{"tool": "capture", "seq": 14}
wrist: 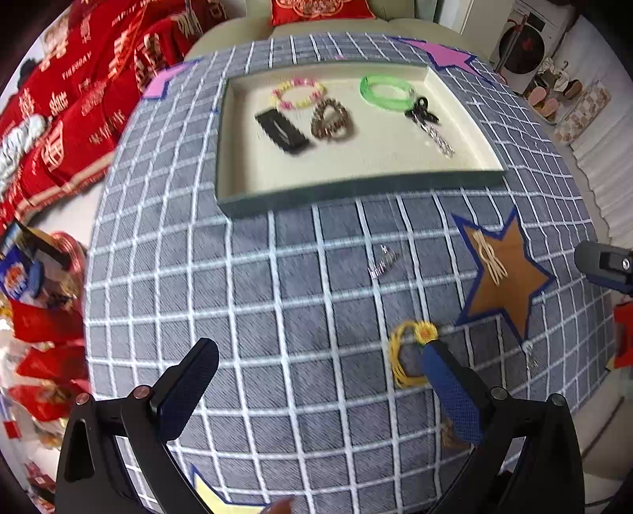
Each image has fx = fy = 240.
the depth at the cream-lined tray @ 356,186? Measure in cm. 19.2 centimetres.
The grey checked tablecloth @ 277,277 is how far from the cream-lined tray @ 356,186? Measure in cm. 9.9 centimetres.
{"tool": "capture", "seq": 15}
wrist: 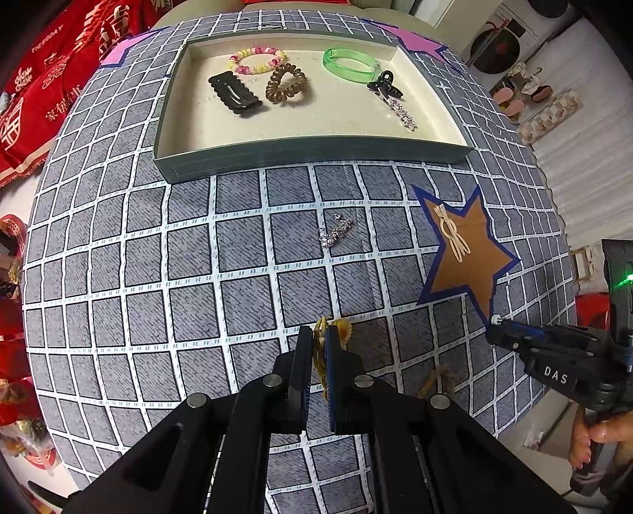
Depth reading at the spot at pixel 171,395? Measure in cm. 13.3 centimetres.
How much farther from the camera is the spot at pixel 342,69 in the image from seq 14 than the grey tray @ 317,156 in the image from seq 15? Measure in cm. 6.7 centimetres.
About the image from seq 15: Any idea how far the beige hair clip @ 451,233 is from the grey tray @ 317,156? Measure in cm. 13.9 centimetres.
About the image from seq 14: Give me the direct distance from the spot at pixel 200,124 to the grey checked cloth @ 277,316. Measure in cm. 26.4 centimetres.
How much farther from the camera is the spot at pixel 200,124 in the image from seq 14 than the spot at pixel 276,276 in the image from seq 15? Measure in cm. 8.4 centimetres.
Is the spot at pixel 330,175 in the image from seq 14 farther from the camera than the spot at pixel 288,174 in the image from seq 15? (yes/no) Yes.
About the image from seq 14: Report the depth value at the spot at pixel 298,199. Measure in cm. 19.8 centimetres.
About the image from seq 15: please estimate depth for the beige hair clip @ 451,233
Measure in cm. 20.2 centimetres.
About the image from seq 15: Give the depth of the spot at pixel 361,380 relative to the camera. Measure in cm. 7.9 centimetres.
